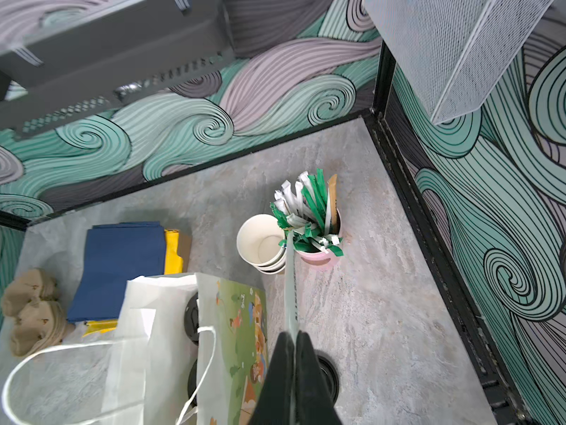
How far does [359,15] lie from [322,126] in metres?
0.27

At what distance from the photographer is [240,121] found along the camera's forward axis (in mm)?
676

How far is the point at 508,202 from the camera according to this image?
355 millimetres

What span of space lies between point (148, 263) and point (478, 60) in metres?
0.71

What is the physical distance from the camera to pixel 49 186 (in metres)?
0.74

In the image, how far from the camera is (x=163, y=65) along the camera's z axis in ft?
1.15

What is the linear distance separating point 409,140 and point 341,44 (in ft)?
0.90

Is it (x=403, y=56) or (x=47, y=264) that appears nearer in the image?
(x=403, y=56)

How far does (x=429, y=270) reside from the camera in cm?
49.8

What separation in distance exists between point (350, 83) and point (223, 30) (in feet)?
1.34

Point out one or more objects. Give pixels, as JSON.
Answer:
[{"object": "white paper-wrapped straw", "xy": [290, 280]}]

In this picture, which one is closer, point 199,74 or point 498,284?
point 199,74

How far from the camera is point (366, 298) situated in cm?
50.7

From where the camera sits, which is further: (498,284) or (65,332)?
(65,332)

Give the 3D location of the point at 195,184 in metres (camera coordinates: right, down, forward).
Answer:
(-0.261, -0.080, 0.726)

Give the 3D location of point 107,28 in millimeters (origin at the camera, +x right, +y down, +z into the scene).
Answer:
(-286, -280, 397)

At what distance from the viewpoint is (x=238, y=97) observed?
0.61m

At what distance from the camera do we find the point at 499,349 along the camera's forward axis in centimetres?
46.3
